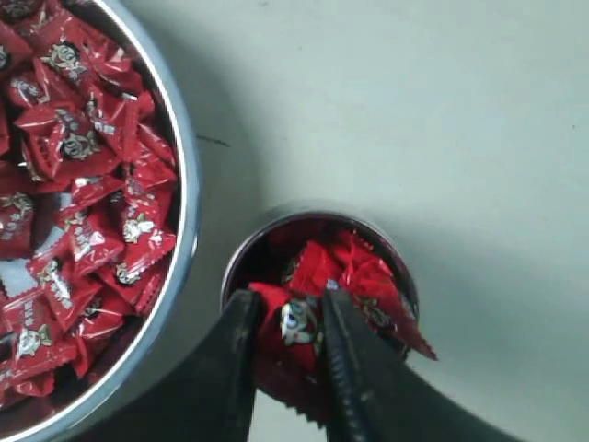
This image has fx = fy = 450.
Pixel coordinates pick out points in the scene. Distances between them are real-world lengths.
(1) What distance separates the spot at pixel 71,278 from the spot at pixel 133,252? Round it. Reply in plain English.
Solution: The distance from the spot at pixel 71,278 to the spot at pixel 133,252 is 3 cm.
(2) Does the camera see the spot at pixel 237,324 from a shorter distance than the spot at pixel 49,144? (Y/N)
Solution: Y
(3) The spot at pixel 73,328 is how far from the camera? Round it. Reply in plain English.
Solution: In camera coordinates, the spot at pixel 73,328 has a depth of 21 cm.
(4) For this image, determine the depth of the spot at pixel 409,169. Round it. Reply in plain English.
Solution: The photo places the spot at pixel 409,169 at a depth of 23 cm.
